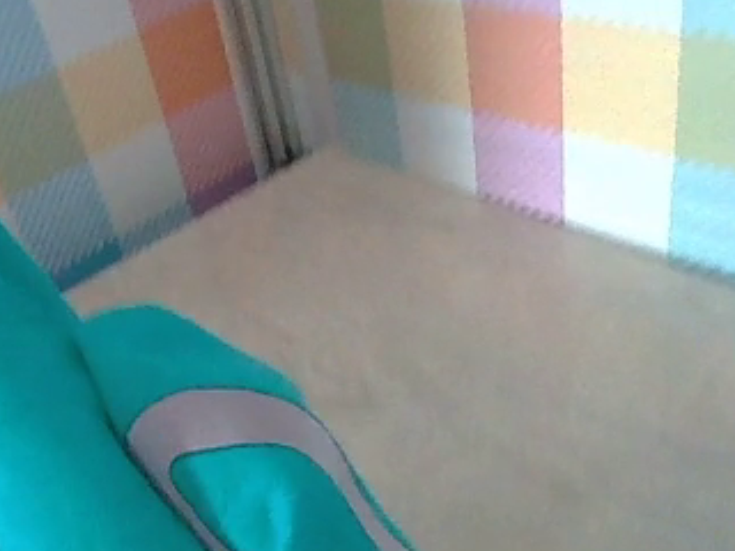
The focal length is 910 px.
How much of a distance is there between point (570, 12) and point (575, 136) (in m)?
0.092

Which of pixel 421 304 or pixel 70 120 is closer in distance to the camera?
pixel 421 304

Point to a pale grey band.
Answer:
(246, 416)

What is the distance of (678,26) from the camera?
58.7cm

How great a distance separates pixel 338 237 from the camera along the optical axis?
76.7 centimetres

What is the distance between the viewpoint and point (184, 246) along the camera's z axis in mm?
796

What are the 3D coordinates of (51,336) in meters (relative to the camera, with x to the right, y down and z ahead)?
(-0.049, 0.009, 0.135)

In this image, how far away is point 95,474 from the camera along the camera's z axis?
0.114 metres

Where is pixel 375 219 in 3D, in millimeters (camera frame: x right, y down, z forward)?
(5, -47, 783)

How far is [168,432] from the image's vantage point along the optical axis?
11.4 centimetres

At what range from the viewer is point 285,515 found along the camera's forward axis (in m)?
0.099

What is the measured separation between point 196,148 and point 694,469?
572mm

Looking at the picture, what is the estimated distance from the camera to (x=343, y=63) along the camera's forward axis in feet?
2.737

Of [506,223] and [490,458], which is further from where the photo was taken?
[506,223]

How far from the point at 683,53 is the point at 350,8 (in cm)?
30.5

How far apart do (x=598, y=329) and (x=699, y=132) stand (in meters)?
0.141

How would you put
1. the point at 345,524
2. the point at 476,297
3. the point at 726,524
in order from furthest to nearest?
the point at 476,297 → the point at 726,524 → the point at 345,524

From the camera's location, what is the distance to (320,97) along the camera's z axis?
0.886 m
